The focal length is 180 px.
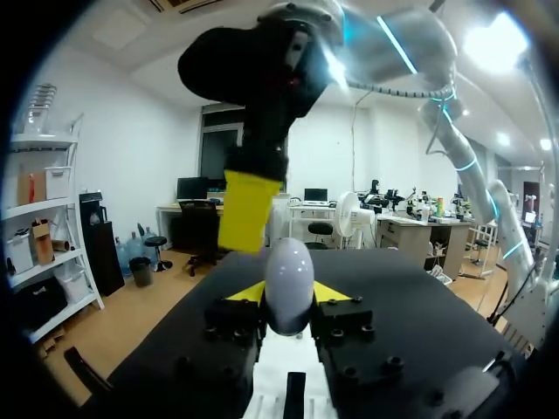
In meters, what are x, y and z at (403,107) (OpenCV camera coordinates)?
(2.055, -1.872, 2.369)

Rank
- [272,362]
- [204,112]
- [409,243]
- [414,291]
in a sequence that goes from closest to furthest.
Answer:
1. [272,362]
2. [414,291]
3. [409,243]
4. [204,112]

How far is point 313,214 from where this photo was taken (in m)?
2.530

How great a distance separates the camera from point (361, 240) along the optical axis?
4.151 feet

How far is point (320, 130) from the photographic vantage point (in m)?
2.754

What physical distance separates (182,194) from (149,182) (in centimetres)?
59.7

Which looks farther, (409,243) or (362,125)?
(362,125)

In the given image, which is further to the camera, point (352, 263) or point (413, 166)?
point (413, 166)

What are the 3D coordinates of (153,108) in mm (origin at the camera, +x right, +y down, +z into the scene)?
(-1960, -1530, 1808)

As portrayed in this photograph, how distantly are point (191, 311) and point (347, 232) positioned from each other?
1.132 metres

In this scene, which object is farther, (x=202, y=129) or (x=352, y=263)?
(x=202, y=129)

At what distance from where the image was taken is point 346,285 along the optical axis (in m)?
0.433

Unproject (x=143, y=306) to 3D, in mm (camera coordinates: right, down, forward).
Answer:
(-1259, 816, 1077)

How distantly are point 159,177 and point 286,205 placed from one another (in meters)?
2.044

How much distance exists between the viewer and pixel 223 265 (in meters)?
0.541

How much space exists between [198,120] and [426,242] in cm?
404.2

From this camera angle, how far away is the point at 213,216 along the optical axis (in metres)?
1.775

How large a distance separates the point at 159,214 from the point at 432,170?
14.943 ft

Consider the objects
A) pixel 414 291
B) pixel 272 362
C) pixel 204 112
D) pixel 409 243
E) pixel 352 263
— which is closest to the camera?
pixel 272 362

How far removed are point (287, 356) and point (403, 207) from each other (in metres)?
2.723

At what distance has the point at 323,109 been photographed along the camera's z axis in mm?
2687

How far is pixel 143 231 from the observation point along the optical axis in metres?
1.644

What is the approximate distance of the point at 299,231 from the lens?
260.4 centimetres
